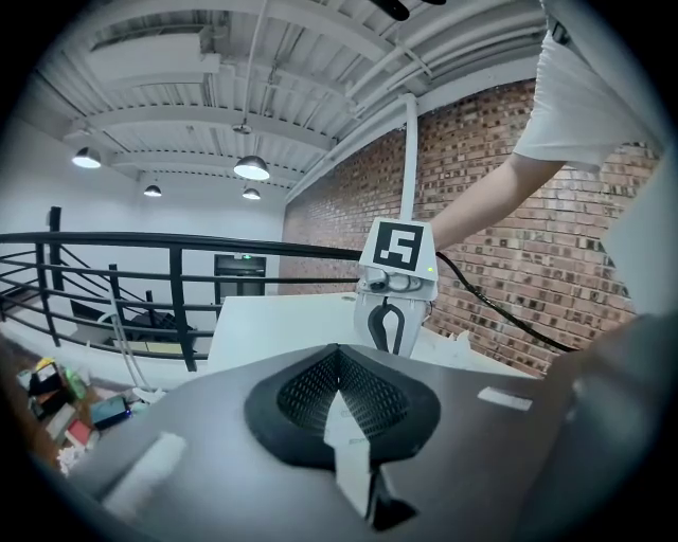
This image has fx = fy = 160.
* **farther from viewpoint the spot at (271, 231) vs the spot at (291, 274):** The spot at (271, 231)
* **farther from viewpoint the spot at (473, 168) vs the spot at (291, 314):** The spot at (473, 168)
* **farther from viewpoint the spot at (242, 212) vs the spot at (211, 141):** The spot at (242, 212)
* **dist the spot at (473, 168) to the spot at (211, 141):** 4.5m
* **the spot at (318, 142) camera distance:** 2.4m
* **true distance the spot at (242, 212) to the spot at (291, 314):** 5.6m
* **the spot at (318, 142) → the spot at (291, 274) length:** 3.3m
